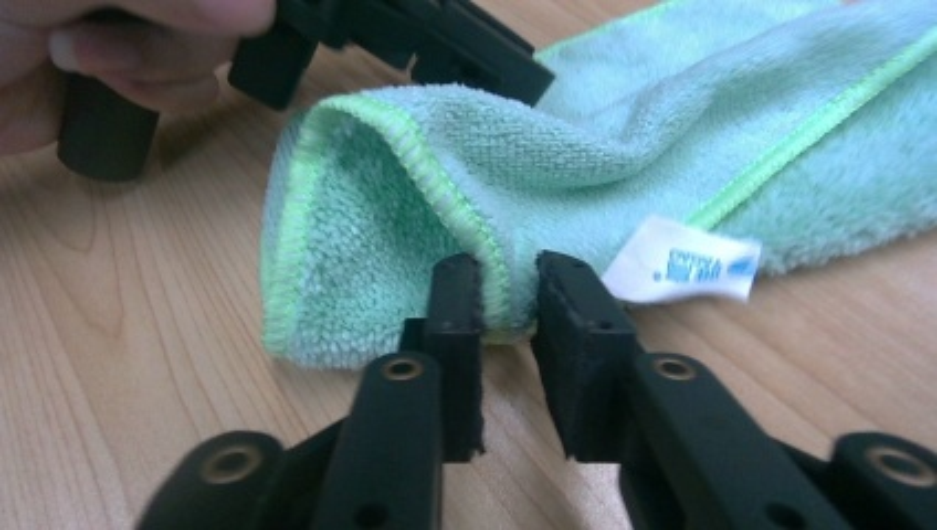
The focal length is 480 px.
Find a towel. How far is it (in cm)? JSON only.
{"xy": [732, 115], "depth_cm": 14.8}
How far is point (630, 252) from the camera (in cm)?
10.5
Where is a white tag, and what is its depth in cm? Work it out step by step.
Pixel: (677, 261)
Edge pixels: (673, 298), (690, 228)
Size in pixels = √((690 - 673)² + (298 - 228)²) = 72 px
True size ≈ 1.5 cm
Depth = focal length · true size / size in pixels = 480 · 1.5 / 72 = 10.0 cm
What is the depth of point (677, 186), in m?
0.135
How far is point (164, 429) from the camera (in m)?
0.121
